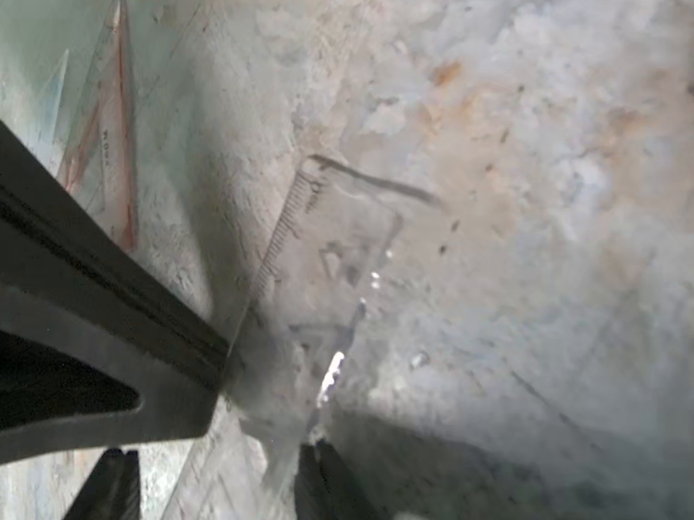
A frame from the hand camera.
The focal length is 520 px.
which nearer the point at (8, 287) vs the pinkish triangle at (112, 139): the point at (8, 287)
the point at (392, 371) distance from lens: 4in
depth at the point at (378, 418): 4in
closer one (the point at (212, 125), the point at (45, 333)): the point at (45, 333)
